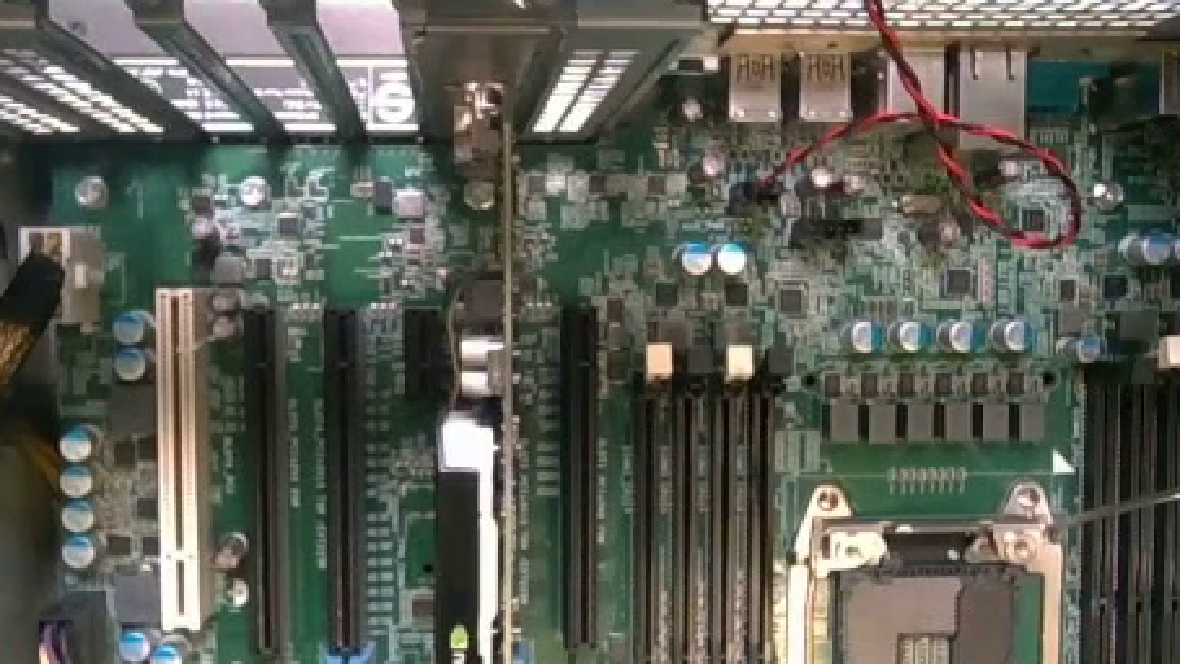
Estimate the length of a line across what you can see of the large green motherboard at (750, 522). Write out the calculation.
Real size ≈ 29.5 cm
Opposite edges: (68, 582), (1163, 487)
Apparent size = √((1163 - 68)² + (582 - 487)²) = 1099 px
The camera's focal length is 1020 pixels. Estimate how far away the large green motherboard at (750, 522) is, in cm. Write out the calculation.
Distance = focal length × real size / apparent size = 1020 × 29.5 / 1099 = 27.4 cm
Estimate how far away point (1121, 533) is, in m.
0.278
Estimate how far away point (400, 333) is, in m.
0.268
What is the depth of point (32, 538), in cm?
25.9
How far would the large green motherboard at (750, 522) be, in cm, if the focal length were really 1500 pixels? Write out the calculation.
Distance = focal length × real size / apparent size = 1500 × 29.5 / 1099 = 40.3 cm
